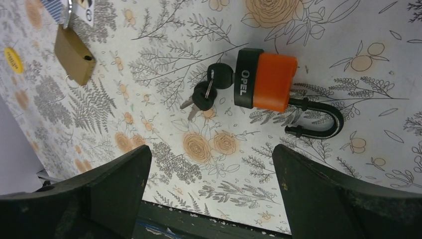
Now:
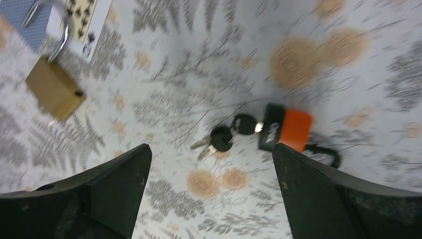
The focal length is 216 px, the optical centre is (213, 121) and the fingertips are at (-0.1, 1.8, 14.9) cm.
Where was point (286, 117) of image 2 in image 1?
[259, 63]
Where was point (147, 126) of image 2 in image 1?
[143, 86]
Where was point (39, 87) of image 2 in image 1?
[61, 55]
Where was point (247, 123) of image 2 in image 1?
[221, 75]
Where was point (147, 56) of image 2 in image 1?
[132, 11]
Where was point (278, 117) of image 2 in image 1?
[249, 63]
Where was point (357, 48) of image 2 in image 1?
out of view
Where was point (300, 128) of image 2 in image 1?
[278, 77]
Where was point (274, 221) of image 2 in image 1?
[270, 194]
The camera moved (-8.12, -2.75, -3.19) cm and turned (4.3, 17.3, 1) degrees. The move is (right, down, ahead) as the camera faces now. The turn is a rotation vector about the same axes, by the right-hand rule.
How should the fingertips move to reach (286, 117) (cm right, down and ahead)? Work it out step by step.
Same point in image 1: (259, 63)
Lens distortion: small
Corrected for the turn = (259, 63) rotated by (-4.3, -17.3, -1) degrees = (192, 81)
Disparity in x = 192 - 286 = -94 px
Pixels from centre = 192 - 213 = -21 px
Depth = (focal length * move right - pixels from centre * move ahead) / disparity = (216 * (-8.12) - (-21) * (-3.19)) / (-94) = (-1753.92 - 66.99) / (-94) = -1820.91 / (-94) = 19.4 cm
Right of the camera = (x - centre x) * depth / focal length = (286 - 213) * 19.4 / 216 = 6.6 cm
Down from the camera = (y - centre y) * depth / focal length = (117 - 121) * 19.4 / 216 = -0.4 cm
From the fingertips = (right, down, depth) - fingertips = (6.6, -0.4, 19.4) - (-0.1, 1.8, 14.9) = (6.7, -2.2, 4.5) cm
Would closing now pinch that exact spot? no
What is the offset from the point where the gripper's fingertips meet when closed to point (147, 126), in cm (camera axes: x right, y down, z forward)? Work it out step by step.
Same point in image 1: (143, 86)
Lens distortion: small
Corrected for the turn = (143, 86) rotated by (-4.3, -17.3, -1) degrees = (61, 100)
Disparity in x = 61 - 147 = -86 px
Pixels from centre = 61 - 213 = -152 px
Depth = (focal length * move right - pixels from centre * move ahead) / disparity = (216 * (-8.12) - (-152) * (-3.19)) / (-86) = (-1753.92 - 484.88) / (-86) = -2238.8 / (-86) = 26.0 cm
Right of the camera = (x - centre x) * depth / focal length = (147 - 213) * 26.0 / 216 = -7.9 cm
Down from the camera = (y - centre y) * depth / focal length = (126 - 121) * 26.0 / 216 = 0.6 cm
From the fingertips = (right, down, depth) - fingertips = (-7.9, 0.6, 26.0) - (-0.1, 1.8, 14.9) = (-7.8, -1.2, 11.1) cm
Would closing now pinch that exact spot? no
